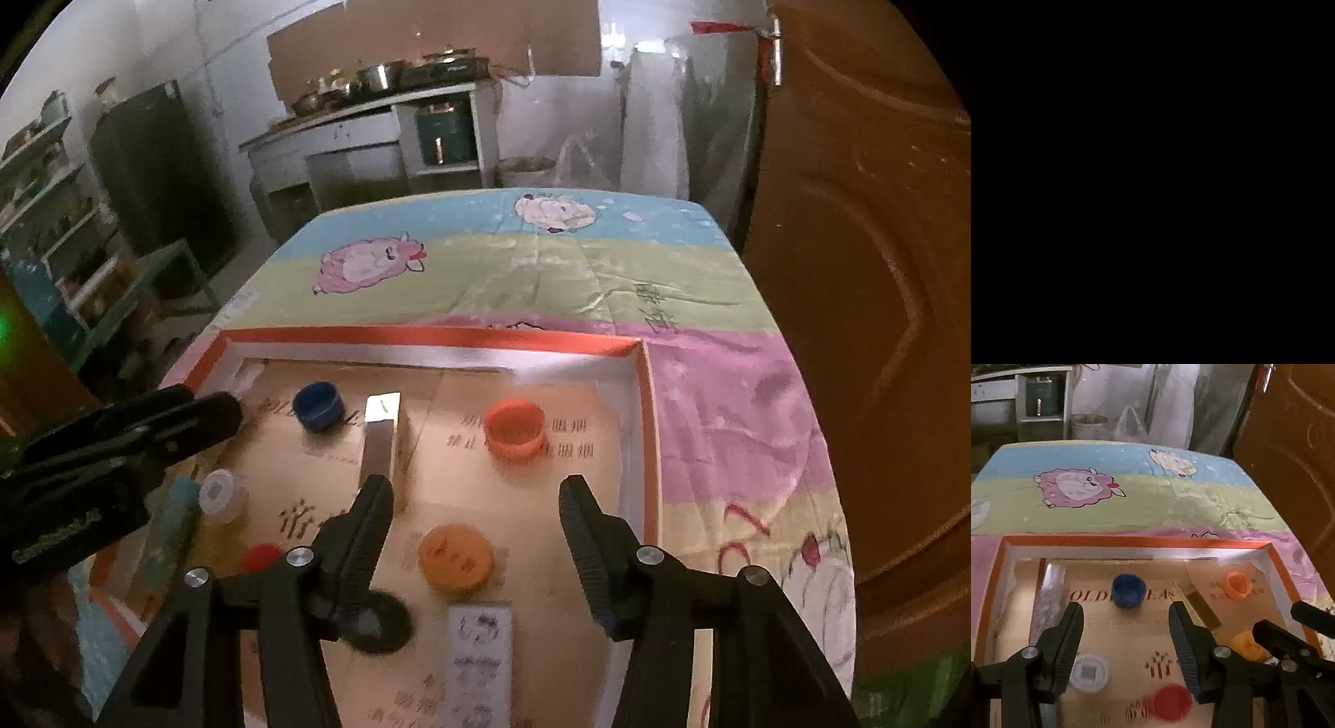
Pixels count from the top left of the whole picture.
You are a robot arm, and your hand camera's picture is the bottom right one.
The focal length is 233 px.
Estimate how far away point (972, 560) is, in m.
0.207
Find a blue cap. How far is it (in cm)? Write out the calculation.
Location: (1129, 589)
Edges: (1126, 609), (1131, 573)
Size in the image = √((1131 − 1126)² + (609 − 573)²) = 36 px
True size ≈ 3.2 cm
Depth = focal length × true size / size in the image = 233 × 3.2 / 36 = 20.7 cm
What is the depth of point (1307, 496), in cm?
53.5
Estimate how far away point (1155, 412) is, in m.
1.211
